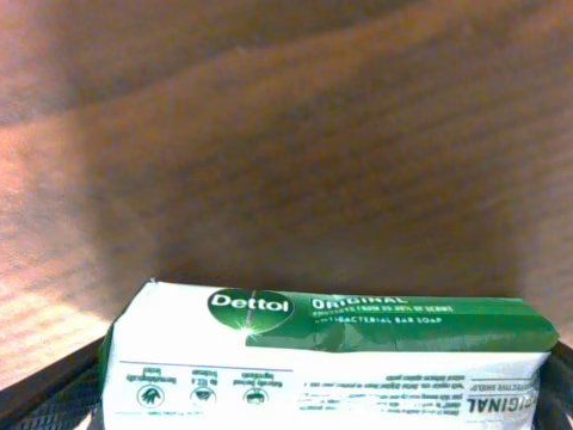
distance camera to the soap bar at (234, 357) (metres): 0.07
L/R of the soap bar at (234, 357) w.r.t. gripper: left
